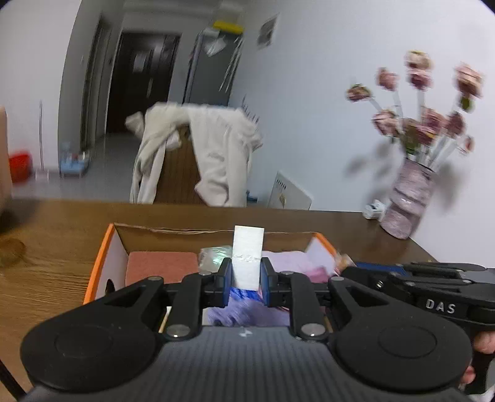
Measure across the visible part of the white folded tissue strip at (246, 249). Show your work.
Physical span: about 4.3 cm
Endpoints: (243, 290), (249, 226)
Apparent span = sqrt((249 - 243)^2 + (290 - 226)^2) = 64 px
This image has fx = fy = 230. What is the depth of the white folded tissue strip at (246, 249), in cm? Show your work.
Distance from the camera = focal length * physical span / apparent span = 230 * 4.3 / 64 = 15.5 cm
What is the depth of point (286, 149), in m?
1.44
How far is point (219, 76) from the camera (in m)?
2.47
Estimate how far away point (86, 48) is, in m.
1.82
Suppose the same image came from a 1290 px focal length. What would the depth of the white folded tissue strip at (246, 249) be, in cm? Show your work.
Distance from the camera = focal length * physical span / apparent span = 1290 * 4.3 / 64 = 86.7 cm
